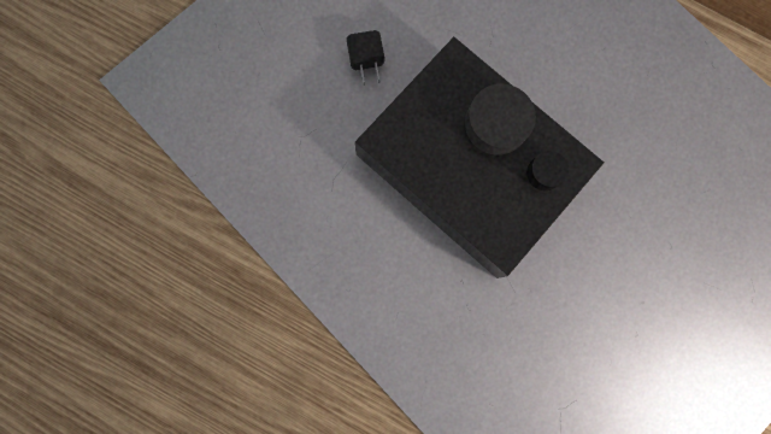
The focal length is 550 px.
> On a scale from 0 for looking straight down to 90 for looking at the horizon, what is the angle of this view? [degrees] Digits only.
9
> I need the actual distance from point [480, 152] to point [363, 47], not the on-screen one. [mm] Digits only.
135
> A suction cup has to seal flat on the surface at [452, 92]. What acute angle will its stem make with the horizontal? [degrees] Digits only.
90
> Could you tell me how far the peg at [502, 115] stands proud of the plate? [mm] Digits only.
20
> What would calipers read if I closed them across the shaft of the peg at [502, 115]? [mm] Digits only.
50
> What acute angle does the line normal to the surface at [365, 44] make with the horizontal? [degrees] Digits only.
90
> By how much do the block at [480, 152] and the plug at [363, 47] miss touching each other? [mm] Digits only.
26
